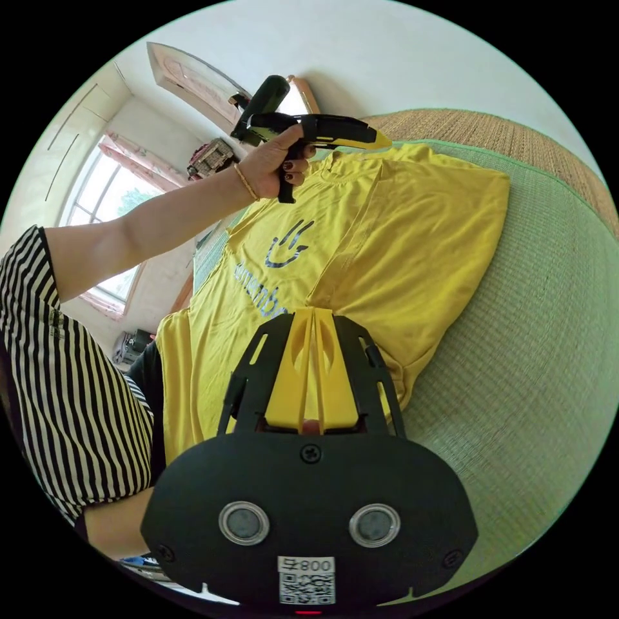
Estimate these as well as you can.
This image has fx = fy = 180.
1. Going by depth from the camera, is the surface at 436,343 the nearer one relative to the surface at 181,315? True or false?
True
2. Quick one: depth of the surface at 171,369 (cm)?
34.8
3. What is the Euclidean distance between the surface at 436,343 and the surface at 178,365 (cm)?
48.9
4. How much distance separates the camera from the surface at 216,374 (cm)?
26.9
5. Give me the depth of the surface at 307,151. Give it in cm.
18.1
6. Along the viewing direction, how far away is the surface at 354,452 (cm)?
4.4
